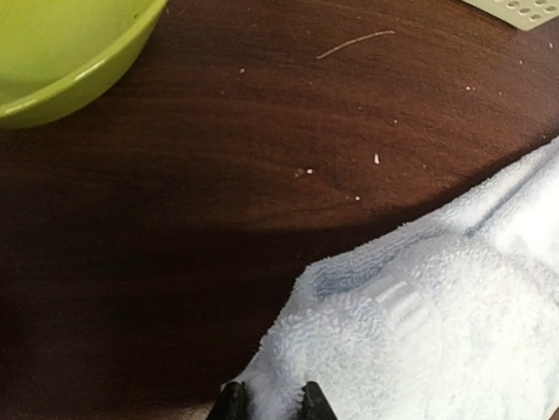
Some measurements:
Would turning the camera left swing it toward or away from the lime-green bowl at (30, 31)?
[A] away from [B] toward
B
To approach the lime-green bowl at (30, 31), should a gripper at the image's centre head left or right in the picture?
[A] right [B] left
B
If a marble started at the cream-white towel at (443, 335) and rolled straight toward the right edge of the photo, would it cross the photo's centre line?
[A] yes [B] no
B
